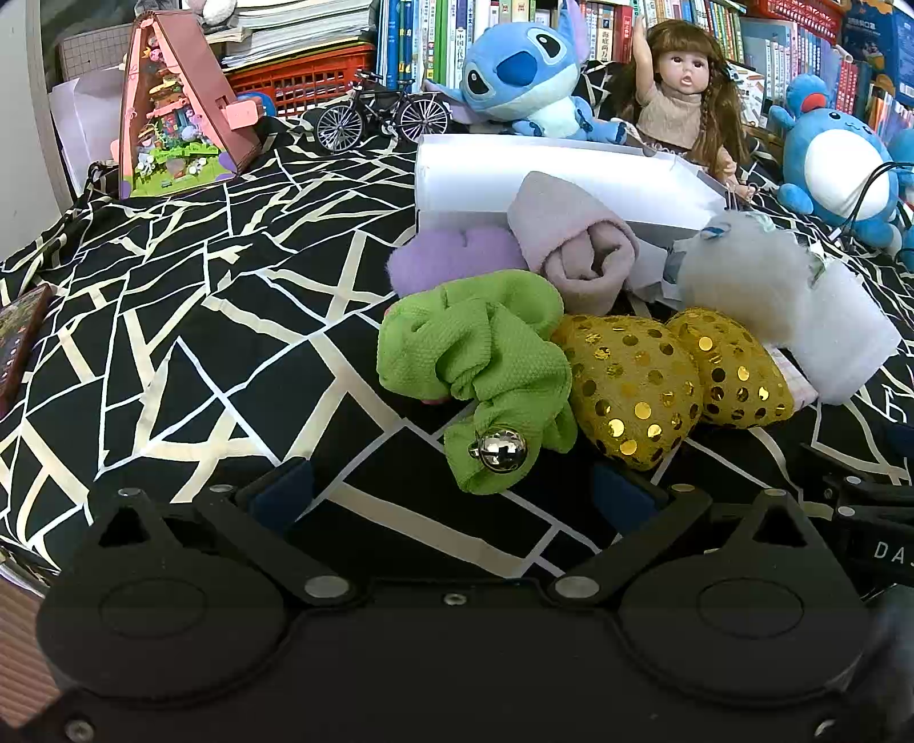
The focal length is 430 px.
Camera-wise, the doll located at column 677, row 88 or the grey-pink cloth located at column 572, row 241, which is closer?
Looks like the grey-pink cloth.

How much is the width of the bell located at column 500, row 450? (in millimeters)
16 millimeters, roughly.

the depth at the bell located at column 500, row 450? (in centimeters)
About 12.3 centimeters.

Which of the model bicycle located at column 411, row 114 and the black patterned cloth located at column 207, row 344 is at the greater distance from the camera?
It's the model bicycle.

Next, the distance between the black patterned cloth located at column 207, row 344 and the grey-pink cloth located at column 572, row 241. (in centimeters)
About 19.4 centimeters, straight-line.

